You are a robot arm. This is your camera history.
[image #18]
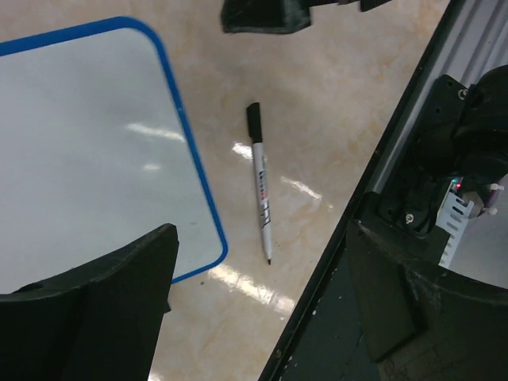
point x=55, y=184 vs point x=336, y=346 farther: Point x=336, y=346.
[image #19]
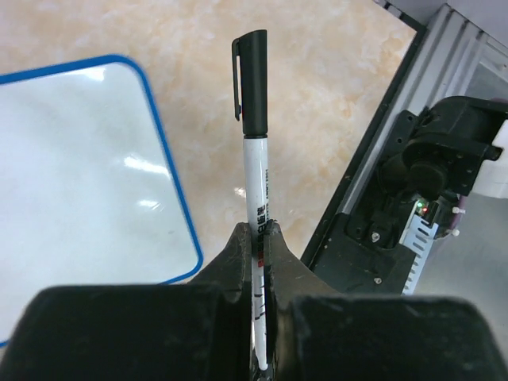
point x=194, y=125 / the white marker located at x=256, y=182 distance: 0.27 m.
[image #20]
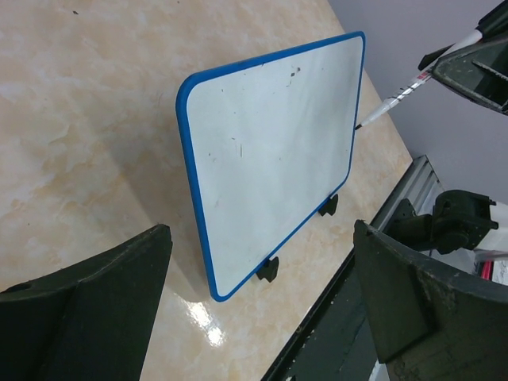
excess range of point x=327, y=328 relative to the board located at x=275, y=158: 0.11 m.
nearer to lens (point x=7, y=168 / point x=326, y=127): Point x=7, y=168.
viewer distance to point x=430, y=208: 0.71 m.
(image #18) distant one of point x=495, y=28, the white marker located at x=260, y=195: Point x=495, y=28.
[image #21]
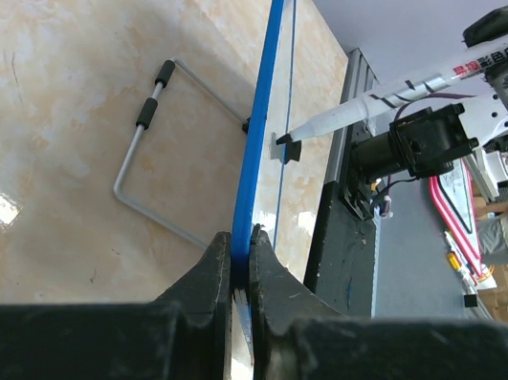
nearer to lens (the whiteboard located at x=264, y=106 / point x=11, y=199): The whiteboard located at x=264, y=106.
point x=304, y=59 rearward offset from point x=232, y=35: 0.14 m.
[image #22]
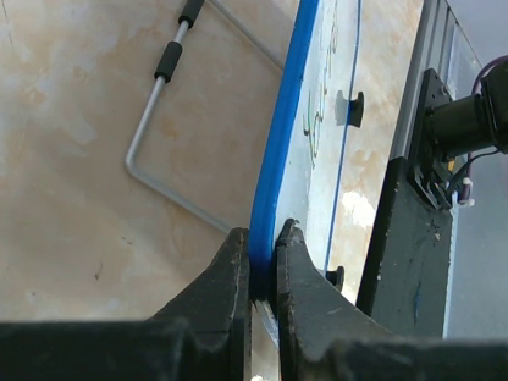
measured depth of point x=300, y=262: 0.11 m.
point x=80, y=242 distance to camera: 0.23 m.
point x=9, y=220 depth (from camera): 0.20 m.
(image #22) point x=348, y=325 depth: 0.07 m.
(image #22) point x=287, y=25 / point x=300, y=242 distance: 0.32 m.
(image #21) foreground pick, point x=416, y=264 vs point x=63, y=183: Point x=63, y=183.
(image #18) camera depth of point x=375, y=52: 0.37 m.
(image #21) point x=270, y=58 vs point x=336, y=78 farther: Point x=336, y=78.
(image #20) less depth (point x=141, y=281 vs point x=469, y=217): Point x=141, y=281.
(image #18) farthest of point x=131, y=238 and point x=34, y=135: Point x=131, y=238.
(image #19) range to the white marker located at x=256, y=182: 0.13 m.
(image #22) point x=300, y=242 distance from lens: 0.12 m.
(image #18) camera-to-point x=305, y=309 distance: 0.34 m.
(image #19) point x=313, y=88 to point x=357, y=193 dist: 0.15 m.
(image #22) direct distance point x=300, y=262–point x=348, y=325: 0.03 m.
